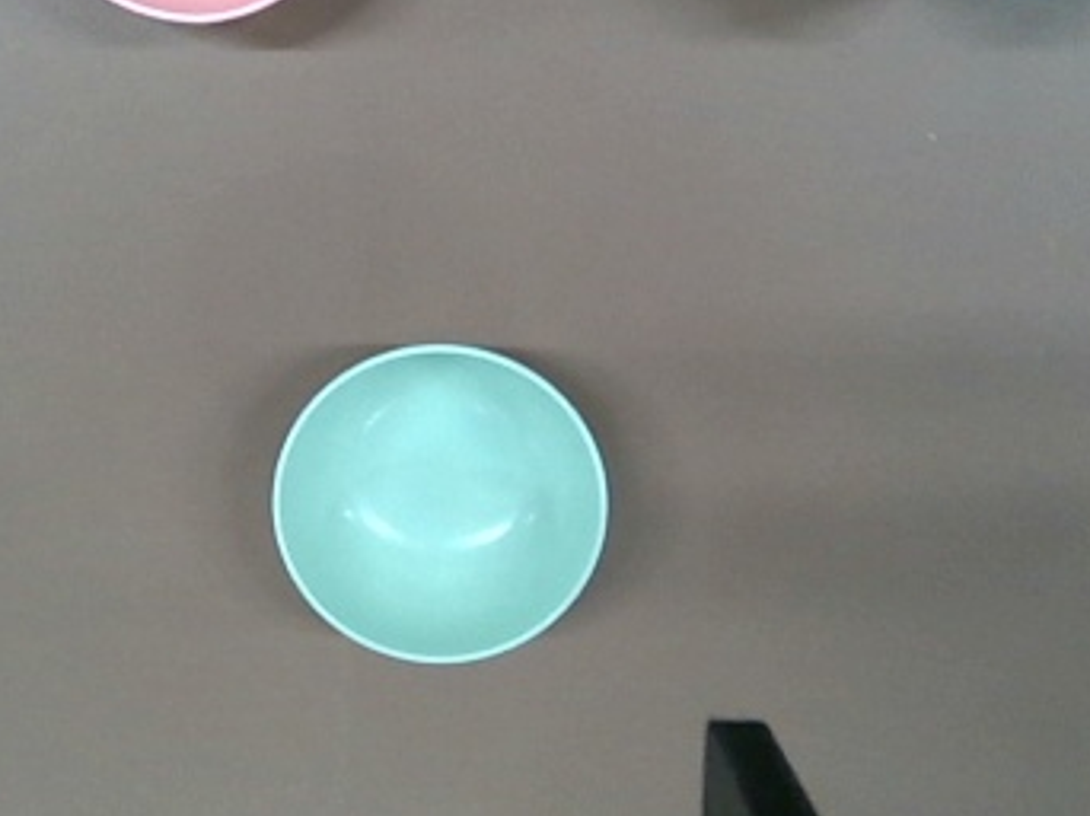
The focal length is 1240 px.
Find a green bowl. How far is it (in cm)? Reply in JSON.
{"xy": [438, 486], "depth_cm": 54.9}
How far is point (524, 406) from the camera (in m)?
0.527
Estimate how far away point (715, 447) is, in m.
0.546
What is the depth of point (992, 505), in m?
0.547
